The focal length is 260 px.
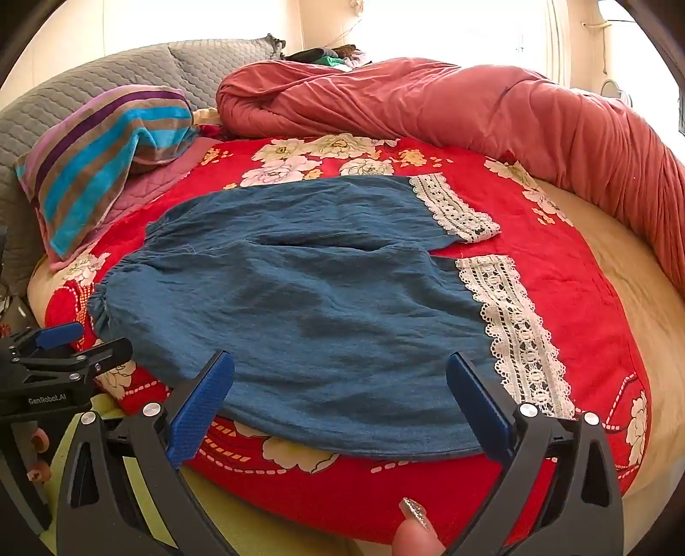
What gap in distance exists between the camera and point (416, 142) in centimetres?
55.2

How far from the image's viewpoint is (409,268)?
0.255 metres

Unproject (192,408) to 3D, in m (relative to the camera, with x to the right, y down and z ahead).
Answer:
(-0.050, 0.043, 0.071)

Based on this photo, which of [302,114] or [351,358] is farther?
[302,114]

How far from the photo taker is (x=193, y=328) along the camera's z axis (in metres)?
0.211

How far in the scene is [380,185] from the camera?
16.51 inches

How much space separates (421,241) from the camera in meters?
0.302

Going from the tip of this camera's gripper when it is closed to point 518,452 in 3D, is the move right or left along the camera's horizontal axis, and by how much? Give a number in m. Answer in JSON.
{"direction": "right", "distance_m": 0.044}

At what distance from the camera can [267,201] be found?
37.1 centimetres

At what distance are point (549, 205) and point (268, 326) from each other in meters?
0.495

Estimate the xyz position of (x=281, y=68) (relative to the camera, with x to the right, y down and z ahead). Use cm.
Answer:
(-20.4, -73.5, 66.7)

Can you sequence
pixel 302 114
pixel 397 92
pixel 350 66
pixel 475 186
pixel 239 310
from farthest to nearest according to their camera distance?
pixel 350 66 > pixel 302 114 > pixel 397 92 > pixel 475 186 > pixel 239 310

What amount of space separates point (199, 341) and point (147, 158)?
61.4cm

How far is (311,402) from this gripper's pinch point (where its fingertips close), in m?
0.060

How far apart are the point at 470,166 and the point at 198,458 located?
0.637 m

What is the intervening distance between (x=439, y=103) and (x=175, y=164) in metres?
0.729

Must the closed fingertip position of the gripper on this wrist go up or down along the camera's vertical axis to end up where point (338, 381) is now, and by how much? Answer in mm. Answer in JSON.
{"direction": "down", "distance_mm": 33}

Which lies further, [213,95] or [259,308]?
[213,95]

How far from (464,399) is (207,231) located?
1.197 ft

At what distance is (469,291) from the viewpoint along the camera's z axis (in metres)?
0.232

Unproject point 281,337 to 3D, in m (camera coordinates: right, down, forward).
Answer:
(-0.048, 0.045, 0.205)

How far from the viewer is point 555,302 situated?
208 millimetres

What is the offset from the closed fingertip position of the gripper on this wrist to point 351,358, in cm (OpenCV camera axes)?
(0.7, 1.9, 5.7)

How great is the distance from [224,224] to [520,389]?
38.9cm

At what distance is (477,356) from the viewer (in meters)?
0.179

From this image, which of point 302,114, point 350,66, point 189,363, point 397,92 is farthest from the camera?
point 350,66

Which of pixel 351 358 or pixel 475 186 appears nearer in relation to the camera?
pixel 351 358
